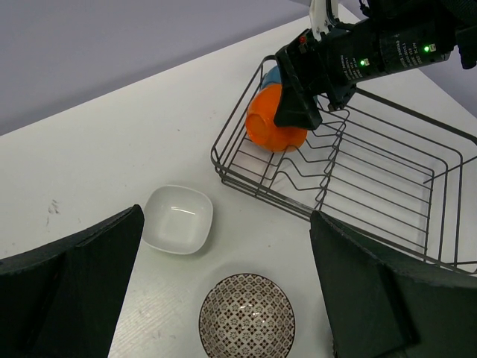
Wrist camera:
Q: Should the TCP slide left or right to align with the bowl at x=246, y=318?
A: right
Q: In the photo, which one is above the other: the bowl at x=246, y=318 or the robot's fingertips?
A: the robot's fingertips
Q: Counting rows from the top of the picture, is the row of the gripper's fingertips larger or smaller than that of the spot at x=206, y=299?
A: smaller
